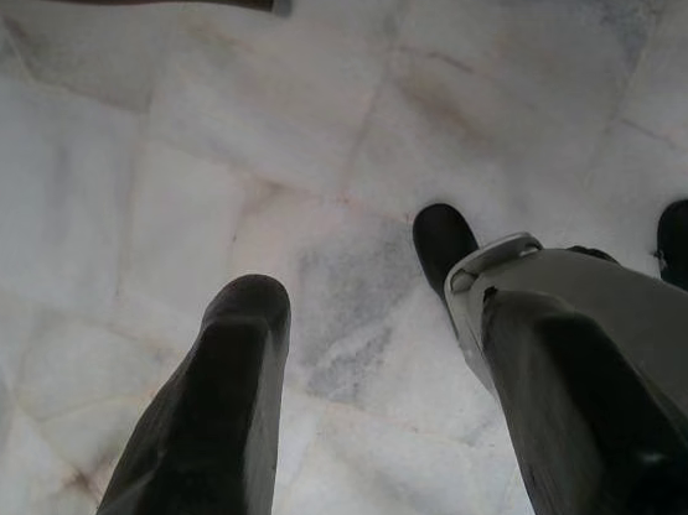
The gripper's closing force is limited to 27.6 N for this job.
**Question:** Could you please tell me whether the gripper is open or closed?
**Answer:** It is open.

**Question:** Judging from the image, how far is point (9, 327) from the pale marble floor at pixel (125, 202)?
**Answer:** 10.0 in

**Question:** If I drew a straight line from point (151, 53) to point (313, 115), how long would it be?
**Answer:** 9.1 in

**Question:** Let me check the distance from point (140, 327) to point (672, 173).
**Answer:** 27.7 in

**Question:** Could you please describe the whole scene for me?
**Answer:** The camera looks down at a pale, marble-like floor with grey and brownish veining. Two dark gripper fingers reach in from the bottom edge, and a grey and black object with a rounded dark tip is by the right one. Another dark shape shows at the right edge, and part of a brownish object with a grey end is at the top left.

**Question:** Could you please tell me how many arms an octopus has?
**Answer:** An octopus has eight arms.

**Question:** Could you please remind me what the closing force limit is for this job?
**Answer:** The closing force limit for this job is 27.6 N.

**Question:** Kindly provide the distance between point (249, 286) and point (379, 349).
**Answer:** 22.8 in

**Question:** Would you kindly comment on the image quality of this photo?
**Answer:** The photo is rather dim and a little soft, with little fine detail visible.

